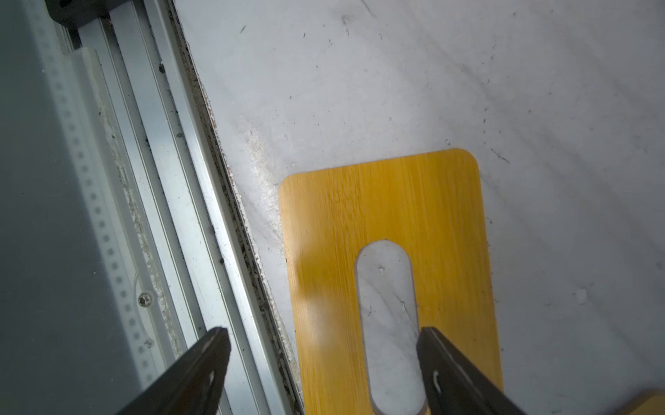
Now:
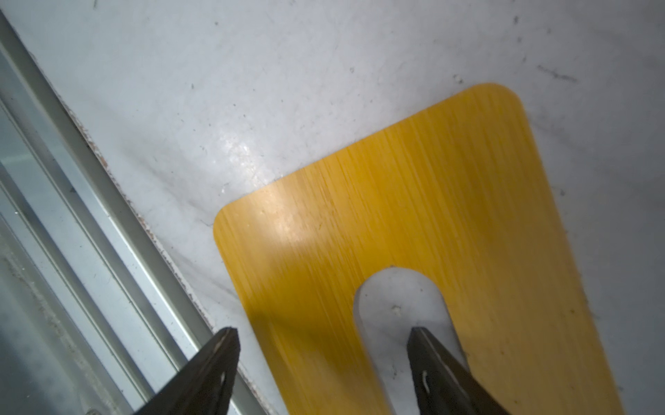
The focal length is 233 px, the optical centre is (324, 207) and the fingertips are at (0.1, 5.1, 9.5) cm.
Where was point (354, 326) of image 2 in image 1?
[352, 273]
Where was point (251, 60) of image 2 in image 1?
[331, 94]
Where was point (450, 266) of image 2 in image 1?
[419, 248]
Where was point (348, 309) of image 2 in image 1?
[352, 261]
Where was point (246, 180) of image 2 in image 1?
[308, 163]
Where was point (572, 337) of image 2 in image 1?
[480, 307]
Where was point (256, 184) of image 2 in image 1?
[314, 167]
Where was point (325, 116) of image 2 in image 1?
[368, 140]
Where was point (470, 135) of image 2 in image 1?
[447, 175]
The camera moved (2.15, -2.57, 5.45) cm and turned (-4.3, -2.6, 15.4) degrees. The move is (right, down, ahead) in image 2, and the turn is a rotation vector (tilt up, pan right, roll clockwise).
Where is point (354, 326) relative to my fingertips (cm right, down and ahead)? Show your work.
Match in image 1: (352, 273)
Lens distortion: small
Corrected for the turn = (352, 273) rotated by (4.3, 2.6, -15.4) degrees = (376, 244)
Shift in y = 244 - 326 = -82 px
Pixels from centre = 244 - 207 = 37 px
Depth = (focal length · move down - pixels from centre · move ahead) / shift = (233 · (-2.57) - 37 · 5.45) / (-82) = (-598.81 - 201.65) / (-82) = -800.46 / (-82) = 9.8 cm
Right of the camera ≈ 1.3 cm
Down from the camera ≈ 4.7 cm
From the fingertips = (right, down, depth) - fingertips = (1.3, 4.7, 9.8) - (0.1, 5.1, 9.5) = (1.2, -0.4, 0.3) cm
Between the fingers? yes
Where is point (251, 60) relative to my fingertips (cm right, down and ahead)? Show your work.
Match in image 1: (331, 94)
Lens distortion: small
Corrected for the turn = (331, 94) rotated by (4.3, 2.6, -15.4) degrees = (308, 73)
Shift in x = 308 - 251 = 57 px
Pixels from centre = 308 - 324 = -16 px
Depth = (focal length · move right - pixels from centre · move ahead) / shift = (233 · 2.15 - (-16) · 5.45) / 57 = (500.95 - (-87.2)) / 57 = 588.15 / 57 = 10.3 cm
Right of the camera ≈ -3.2 cm
Down from the camera ≈ -6.1 cm
From the fingertips = (right, down, depth) - fingertips = (-3.2, -6.1, 10.3) - (0.1, 5.1, 9.5) = (-3.3, -11.2, 0.8) cm
Between the fingers? no
